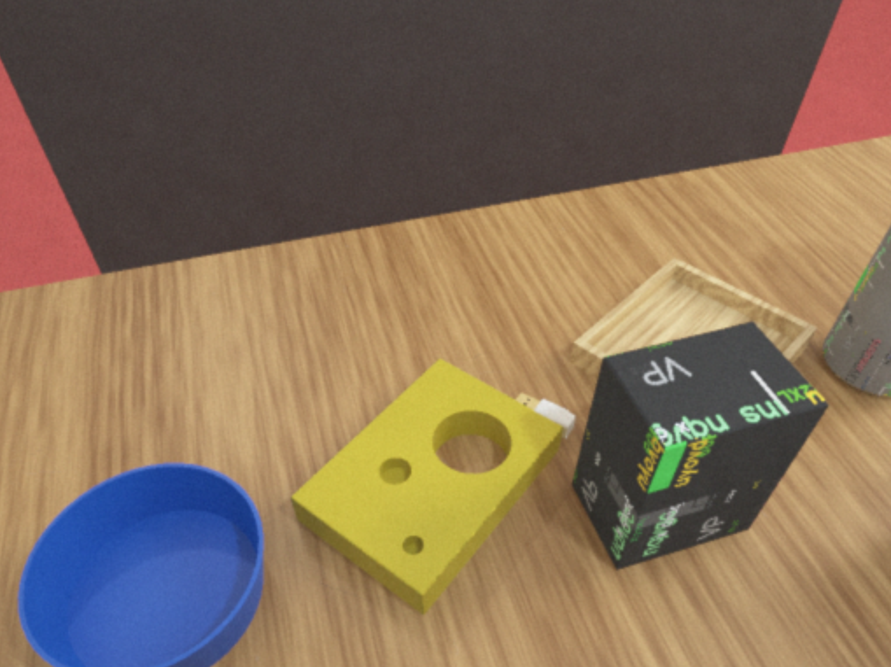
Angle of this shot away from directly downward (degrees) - 46 deg
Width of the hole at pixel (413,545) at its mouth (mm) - 9 mm
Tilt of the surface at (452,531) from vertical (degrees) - 90 deg
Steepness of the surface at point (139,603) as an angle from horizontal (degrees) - 0 deg
